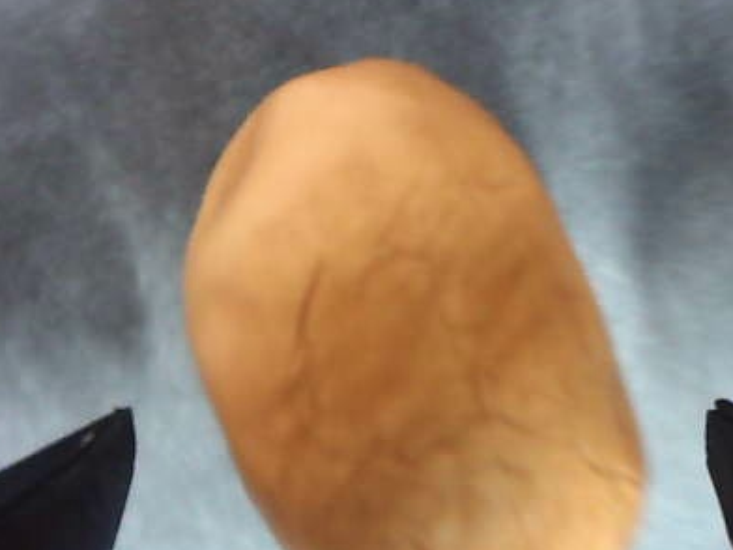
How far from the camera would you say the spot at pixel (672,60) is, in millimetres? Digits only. 161
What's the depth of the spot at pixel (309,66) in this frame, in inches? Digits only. 6.2
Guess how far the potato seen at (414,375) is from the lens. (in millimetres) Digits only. 110
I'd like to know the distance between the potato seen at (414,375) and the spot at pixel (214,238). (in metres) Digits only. 0.034
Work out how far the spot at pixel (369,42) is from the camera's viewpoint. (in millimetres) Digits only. 157
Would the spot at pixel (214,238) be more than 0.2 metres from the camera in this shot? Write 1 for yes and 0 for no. 0
